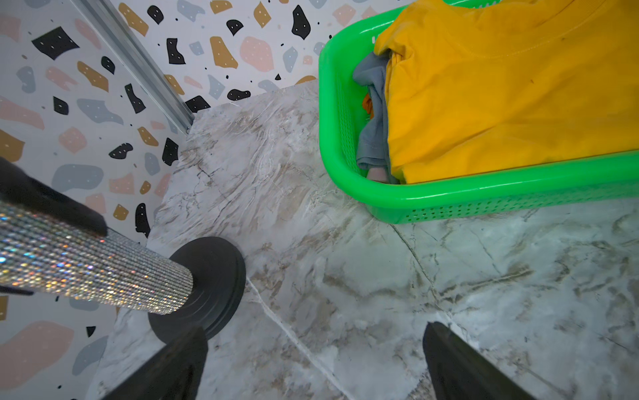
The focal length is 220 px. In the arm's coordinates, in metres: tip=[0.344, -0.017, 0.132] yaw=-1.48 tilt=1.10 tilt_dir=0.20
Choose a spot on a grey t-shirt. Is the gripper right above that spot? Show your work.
Grey t-shirt: pixel (378, 114)
Where the gripper would land: (346, 354)
Gap right in the picture ≈ 0.061 m
Gap up in the picture ≈ 0.207 m
Picture right, in the arm's axes = (cos(yaw), sin(yaw)) = (cos(-1.48), sin(-1.48)) = (0.091, -0.996)
Picture up, in the arm's axes = (-sin(yaw), cos(yaw)) = (0.996, 0.091)
Move = gap right * picture right + gap up * picture up = 0.061 * (0.091, -0.996) + 0.207 * (0.996, 0.091) = (0.212, -0.042) m
Goal = tip + move = (0.344, -0.017) + (0.212, -0.042) = (0.556, -0.059) m
Distance to move = sqrt(0.212^2 + (-0.042)^2) = 0.216 m
Lined up (within 0.02 m)? 0.216 >= 0.02, so no
